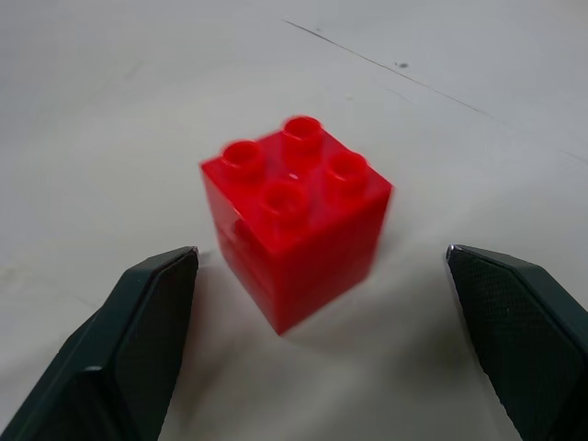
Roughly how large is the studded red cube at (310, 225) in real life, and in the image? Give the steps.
True span ≈ 4.5 cm
Edge pixels: (252, 140), (352, 287)
Apparent span = sqrt((352 - 252)^2 + (287 - 140)^2) = 178 px
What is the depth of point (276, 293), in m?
0.076
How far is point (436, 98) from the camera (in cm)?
15.4
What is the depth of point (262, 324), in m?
0.090
